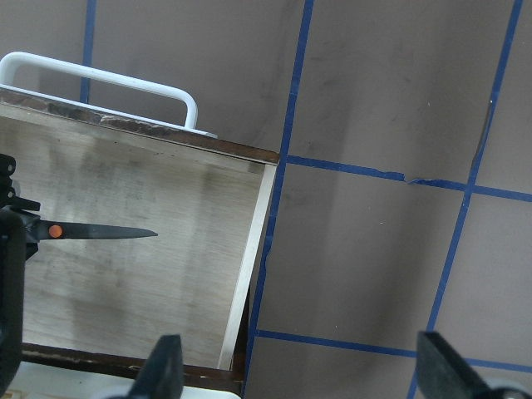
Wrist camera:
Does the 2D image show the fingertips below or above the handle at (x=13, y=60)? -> The fingertips appear below the handle at (x=13, y=60) in the 2D image.
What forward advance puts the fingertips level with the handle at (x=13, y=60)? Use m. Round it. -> Estimated 0.17 metres.
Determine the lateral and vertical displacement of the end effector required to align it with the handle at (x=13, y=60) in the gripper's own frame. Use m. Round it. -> Move 0.22 metres left and 0.16 metres up.
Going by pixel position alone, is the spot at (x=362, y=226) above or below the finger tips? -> In the frame, the spot at (x=362, y=226) is above the finger tips.
